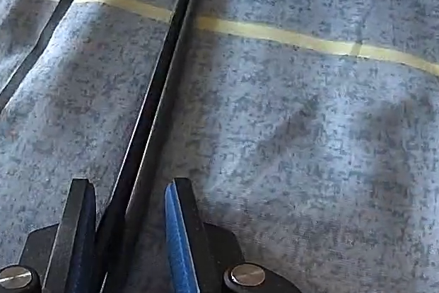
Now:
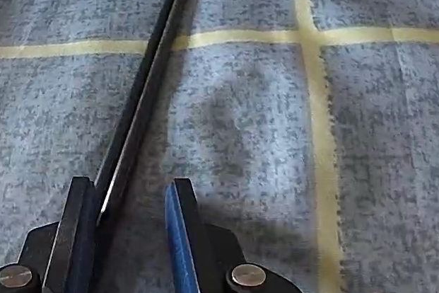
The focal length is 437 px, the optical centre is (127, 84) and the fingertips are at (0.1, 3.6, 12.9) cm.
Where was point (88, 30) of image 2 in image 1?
[257, 14]
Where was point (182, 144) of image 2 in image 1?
[358, 154]
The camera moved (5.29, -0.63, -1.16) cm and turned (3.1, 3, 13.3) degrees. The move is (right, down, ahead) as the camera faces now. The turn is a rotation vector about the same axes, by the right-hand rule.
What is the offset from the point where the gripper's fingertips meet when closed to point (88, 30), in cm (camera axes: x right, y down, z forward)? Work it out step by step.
Match in image 1: (257, 14)
Lens distortion: small
Corrected for the turn = (257, 14) rotated by (-3.1, -3, -13.3) degrees = (215, 14)
Disparity in x = 215 − 88 = 127 px
Pixels from centre = 215 − 127 = 88 px
Depth = (focal length × move right − pixels from centre × move ahead) / disparity = (437 × 5.29 − 88 × (-1.16)) / 127 = (2311.73 − (-102.08)) / 127 = 2413.81 / 127 = 19.0 cm
Right of the camera = (x − centre x) × depth / focal length = (88 − 127) × 19.0 / 437 = -1.7 cm
Down from the camera = (y − centre y) × depth / focal length = (30 − 84) × 19.0 / 437 = -2.3 cm
Offset = (right, down, depth) − fingertips = (-1.7, -2.3, 19.0) − (0.1, 3.6, 12.9) = (-1.8, -5.9, 6.1) cm
Between the fingers? no
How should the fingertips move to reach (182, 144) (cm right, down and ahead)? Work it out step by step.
Match in image 1: (358, 154)
Lens distortion: too large to triangulate
Estimated depth ≈ 13.7 cm
Right of the camera = (x − centre x) × depth / focal length = (182 − 127) × 13.7 / 437 = 1.7 cm
Down from the camera = (y − centre y) × depth / focal length = (144 − 84) × 13.7 / 437 = 1.9 cm
Offset = (right, down, depth) − fingertips = (1.7, 1.9, 13.7) − (0.1, 3.6, 12.9) = (1.6, -1.7, 0.8) cm
Between the fingers? maybe
